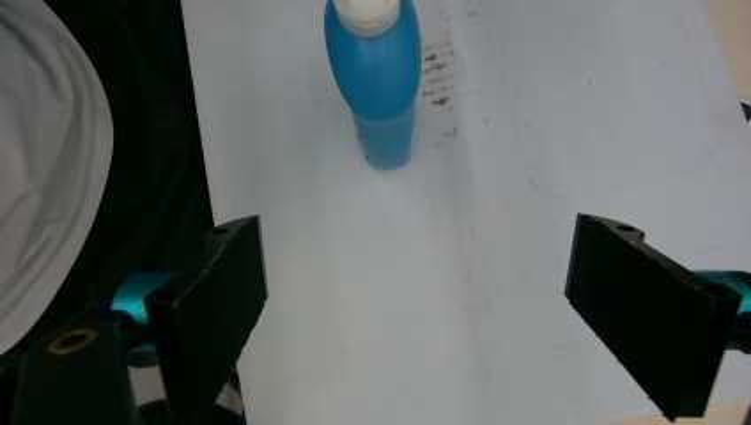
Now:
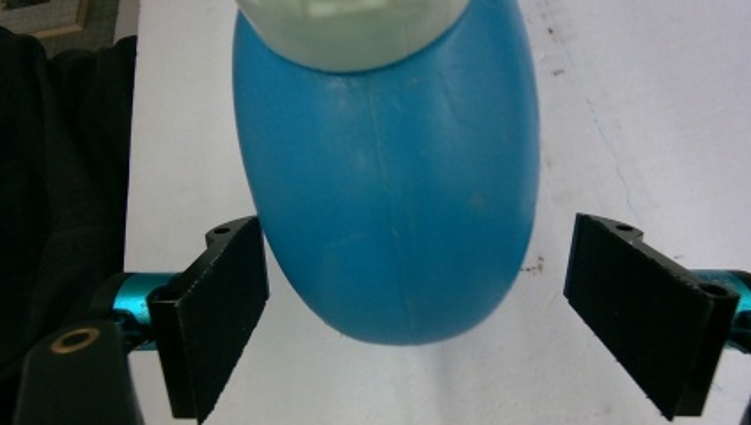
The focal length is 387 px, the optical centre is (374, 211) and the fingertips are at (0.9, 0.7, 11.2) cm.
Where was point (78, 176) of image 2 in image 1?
[161, 87]
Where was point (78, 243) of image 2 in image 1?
[172, 132]
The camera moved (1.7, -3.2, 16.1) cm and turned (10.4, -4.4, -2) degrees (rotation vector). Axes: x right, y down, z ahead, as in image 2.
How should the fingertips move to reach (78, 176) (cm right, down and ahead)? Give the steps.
Match in image 1: (161, 87)
Lens distortion: small
With the camera's turn undone = (161, 87) rotated by (-10.4, 4.4, 2) degrees = (209, 158)
Disparity in x = 209 - 78 = 131 px
Pixels from centre = 209 - 374 = -165 px
Depth = (focal length · move right - pixels from centre · move ahead) / disparity = (387 · 1.7 - (-165) · 16.1) / 131 = (657.9 - (-2656.5)) / 131 = 3314.4 / 131 = 25.3 cm
Right of the camera ≈ -19.6 cm
Down from the camera ≈ -2.4 cm
Offset = (right, down, depth) - fingertips = (-19.6, -2.4, 25.3) - (0.9, 0.7, 11.2) = (-20.5, -3.1, 14.1) cm
Between the fingers? no
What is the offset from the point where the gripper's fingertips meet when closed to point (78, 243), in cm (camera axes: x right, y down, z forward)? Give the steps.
Match in image 1: (172, 132)
Lens distortion: small
With the camera's turn undone = (172, 132) rotated by (-10.4, 4.4, 2) degrees = (214, 199)
Disparity in x = 214 - 78 = 136 px
Pixels from centre = 214 - 374 = -160 px
Depth = (focal length · move right - pixels from centre · move ahead) / disparity = (387 · 1.7 - (-160) · 16.1) / 136 = (657.9 - (-2576)) / 136 = 3233.9 / 136 = 23.8 cm
Right of the camera ≈ -18.5 cm
Down from the camera ≈ 2.0 cm
Offset = (right, down, depth) - fingertips = (-18.5, 2.0, 23.8) - (0.9, 0.7, 11.2) = (-19.4, 1.3, 12.6) cm
Between the fingers? no
